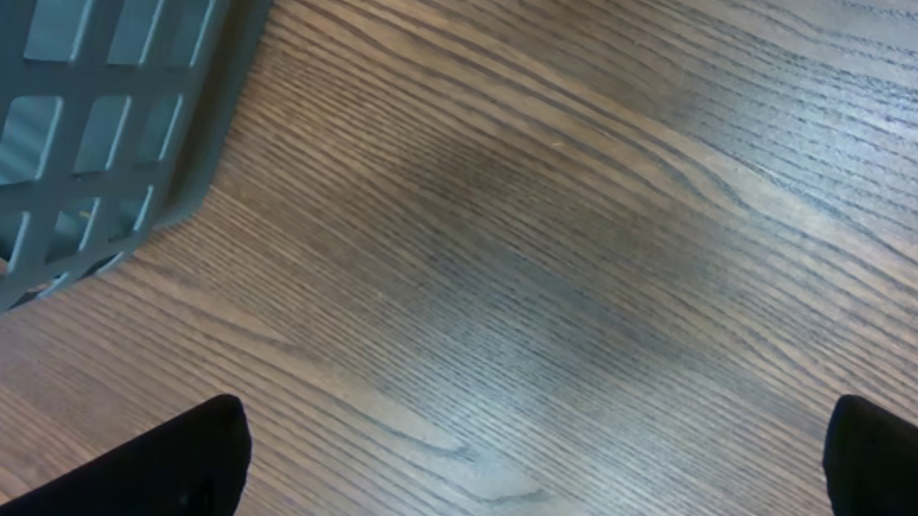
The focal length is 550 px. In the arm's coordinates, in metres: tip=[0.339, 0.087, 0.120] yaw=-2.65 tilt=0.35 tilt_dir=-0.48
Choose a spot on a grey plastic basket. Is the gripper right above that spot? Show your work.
Grey plastic basket: pixel (100, 59)
Spot straight below the gripper: (592, 264)
Error right in the image ≈ -0.132 m
Error up in the image ≈ 0.072 m
Image right, in the arm's axes = (cos(yaw), sin(yaw)) = (cos(-2.65), sin(-2.65)) = (-0.882, -0.472)
Image up, in the arm's axes = (-sin(yaw), cos(yaw)) = (0.472, -0.882)
Move = error right * image right + error up * image up = -0.132 * (-0.882, -0.472) + 0.072 * (0.472, -0.882) = (0.150, -0.001) m
Target = tip + move = (0.339, 0.087) + (0.150, -0.001) = (0.489, 0.086) m
Length of the move = sqrt(0.150^2 + (-0.001)^2) = 0.150 m
Lined up (within 0.02 m)? 0.150 >= 0.02, so no
